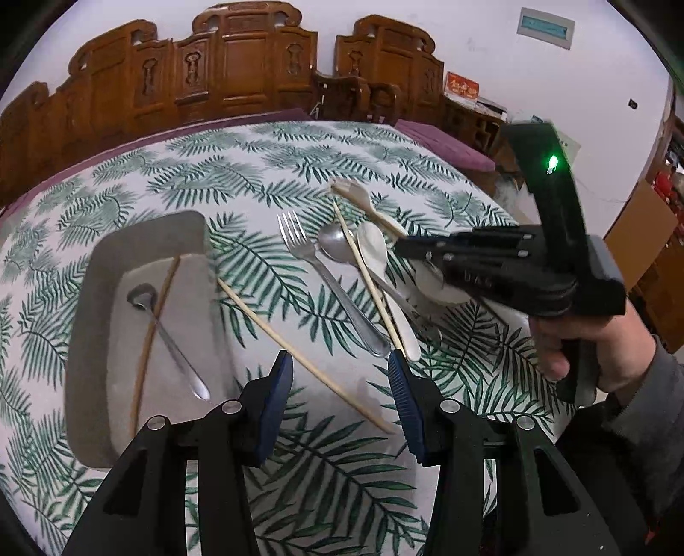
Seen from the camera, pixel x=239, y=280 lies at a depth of 23.3 cm.
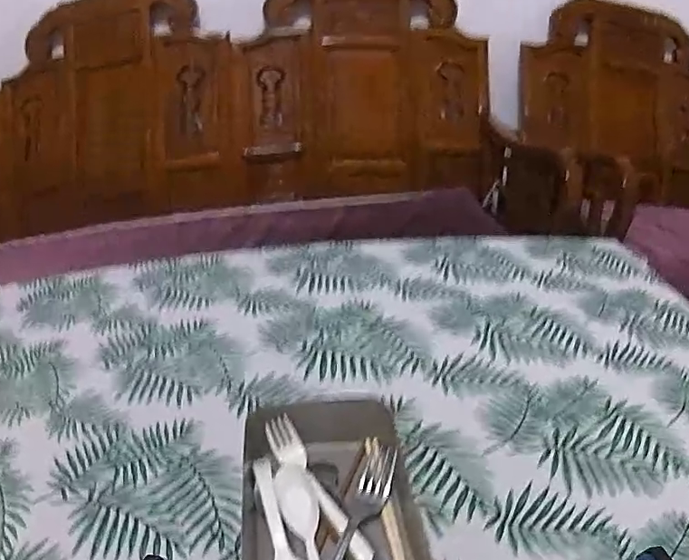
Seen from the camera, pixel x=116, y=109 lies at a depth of 143.8 cm.
